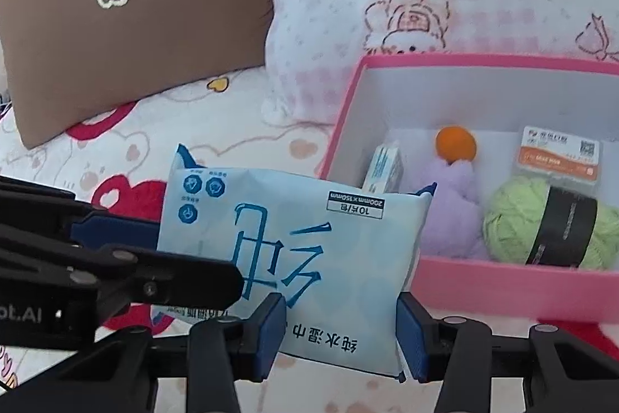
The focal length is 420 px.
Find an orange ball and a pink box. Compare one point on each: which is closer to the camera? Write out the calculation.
Orange ball: pixel (456, 142), depth ≈ 38.5 cm
Pink box: pixel (552, 292), depth ≈ 25.6 cm
Depths: 25.6 < 38.5
Closer: pink box
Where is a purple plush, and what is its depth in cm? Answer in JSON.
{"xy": [448, 207], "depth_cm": 35.0}
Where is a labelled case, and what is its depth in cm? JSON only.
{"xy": [560, 154], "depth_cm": 34.3}
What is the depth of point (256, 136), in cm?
51.2
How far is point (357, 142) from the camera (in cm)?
38.0
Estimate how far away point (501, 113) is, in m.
0.391
